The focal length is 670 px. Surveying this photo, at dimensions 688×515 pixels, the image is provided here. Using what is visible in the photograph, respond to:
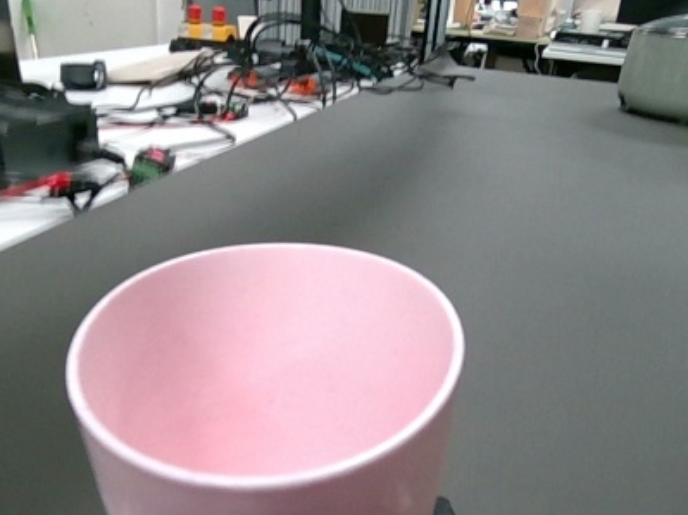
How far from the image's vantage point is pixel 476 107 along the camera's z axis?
44.10 inches

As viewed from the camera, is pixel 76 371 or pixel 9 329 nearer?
pixel 76 371

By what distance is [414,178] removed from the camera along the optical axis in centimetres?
67.7

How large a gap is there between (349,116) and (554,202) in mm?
415

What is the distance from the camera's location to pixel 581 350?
1.196ft

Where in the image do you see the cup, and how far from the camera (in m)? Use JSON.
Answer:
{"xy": [271, 438], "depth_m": 0.161}

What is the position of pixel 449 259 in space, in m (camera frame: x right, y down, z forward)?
(0.074, 0.002, 0.475)

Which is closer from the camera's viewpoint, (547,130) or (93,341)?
(93,341)

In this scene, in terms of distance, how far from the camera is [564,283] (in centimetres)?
45.0

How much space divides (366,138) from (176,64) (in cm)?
55.4

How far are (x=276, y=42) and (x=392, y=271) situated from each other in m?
1.272

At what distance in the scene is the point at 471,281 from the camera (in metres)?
0.441

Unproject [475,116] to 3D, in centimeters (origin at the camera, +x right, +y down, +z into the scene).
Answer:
(20.0, -21.5, 104.5)

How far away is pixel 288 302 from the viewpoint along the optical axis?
0.494ft

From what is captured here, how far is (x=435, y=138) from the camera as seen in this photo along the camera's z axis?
2.847ft

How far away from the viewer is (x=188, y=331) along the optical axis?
141 millimetres

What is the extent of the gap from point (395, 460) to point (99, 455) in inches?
1.73

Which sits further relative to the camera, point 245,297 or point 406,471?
point 245,297
